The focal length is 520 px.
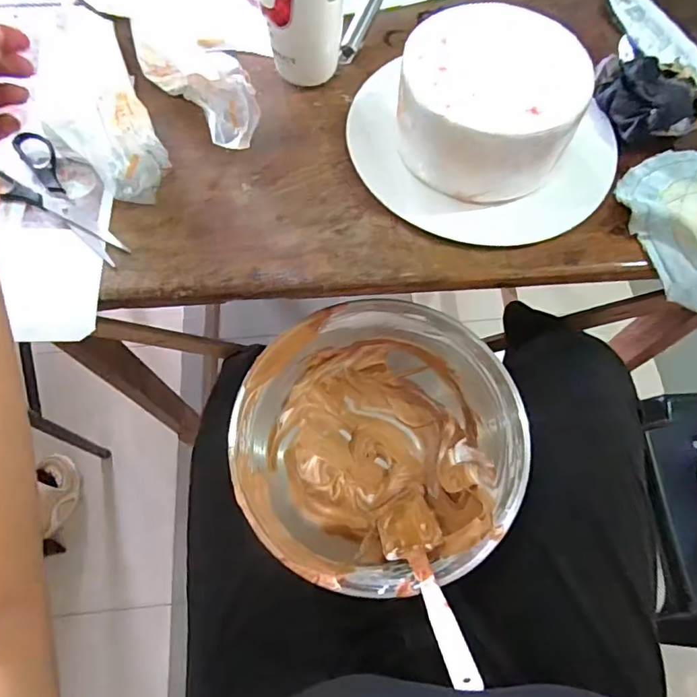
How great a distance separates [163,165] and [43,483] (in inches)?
36.38

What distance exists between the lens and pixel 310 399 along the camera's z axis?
0.513 metres

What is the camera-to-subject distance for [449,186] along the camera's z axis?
1.443 feet

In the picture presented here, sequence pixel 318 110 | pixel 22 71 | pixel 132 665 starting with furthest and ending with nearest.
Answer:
pixel 132 665, pixel 318 110, pixel 22 71

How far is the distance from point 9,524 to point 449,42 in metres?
0.447

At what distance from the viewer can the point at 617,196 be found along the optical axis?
448mm

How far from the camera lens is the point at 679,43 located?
504mm

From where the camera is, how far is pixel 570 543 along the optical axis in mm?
408

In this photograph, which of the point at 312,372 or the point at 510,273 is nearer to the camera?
the point at 510,273

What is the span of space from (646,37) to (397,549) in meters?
0.554

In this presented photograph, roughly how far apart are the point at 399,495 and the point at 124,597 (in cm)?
92.8

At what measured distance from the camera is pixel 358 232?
0.438 m

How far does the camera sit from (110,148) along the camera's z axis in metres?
0.440

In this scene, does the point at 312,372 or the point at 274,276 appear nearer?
the point at 274,276

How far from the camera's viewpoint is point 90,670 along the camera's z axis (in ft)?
3.489

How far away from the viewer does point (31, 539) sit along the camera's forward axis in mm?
300

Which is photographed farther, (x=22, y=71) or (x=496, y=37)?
(x=496, y=37)

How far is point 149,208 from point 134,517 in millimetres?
955

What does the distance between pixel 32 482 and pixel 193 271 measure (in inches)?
7.55

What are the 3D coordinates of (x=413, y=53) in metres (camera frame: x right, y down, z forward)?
(0.052, -0.234, 0.408)

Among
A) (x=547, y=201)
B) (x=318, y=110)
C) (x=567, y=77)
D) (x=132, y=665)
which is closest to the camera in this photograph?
(x=567, y=77)

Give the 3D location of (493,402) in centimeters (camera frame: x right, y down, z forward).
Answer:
(13.1, 4.9, 46.2)

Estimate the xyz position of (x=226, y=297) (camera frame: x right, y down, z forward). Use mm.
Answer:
(-100, -41, 425)
